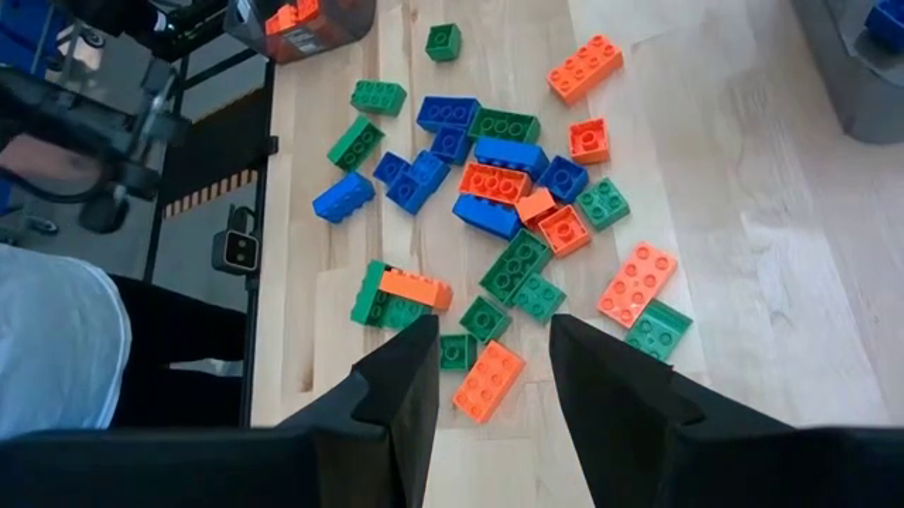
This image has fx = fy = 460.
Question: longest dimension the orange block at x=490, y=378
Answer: approximately 6.4 cm

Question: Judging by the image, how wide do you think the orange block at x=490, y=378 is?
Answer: approximately 3.4 cm

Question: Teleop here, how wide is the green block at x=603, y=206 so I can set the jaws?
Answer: approximately 3.3 cm

